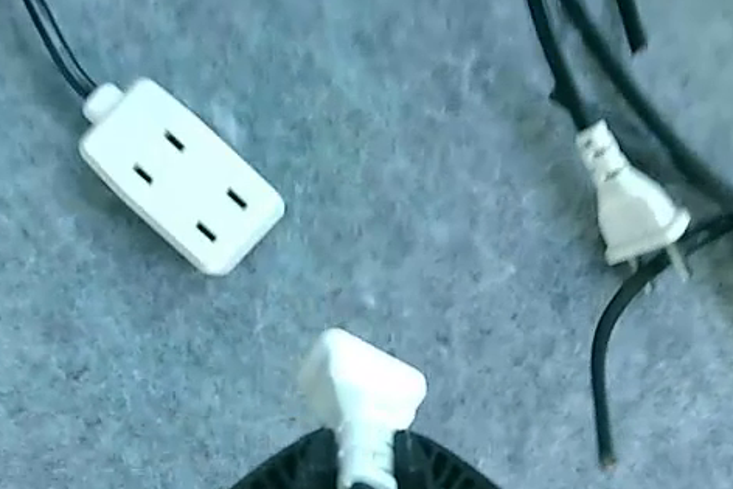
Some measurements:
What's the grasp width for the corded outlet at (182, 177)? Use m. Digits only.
0.029

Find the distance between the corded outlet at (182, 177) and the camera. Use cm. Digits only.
18.4

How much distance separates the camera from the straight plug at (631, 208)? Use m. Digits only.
0.201

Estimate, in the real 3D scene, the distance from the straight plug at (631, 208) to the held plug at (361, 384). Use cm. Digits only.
11.1

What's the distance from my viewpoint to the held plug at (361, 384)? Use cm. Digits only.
12.9

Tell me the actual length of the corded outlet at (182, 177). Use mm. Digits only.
58

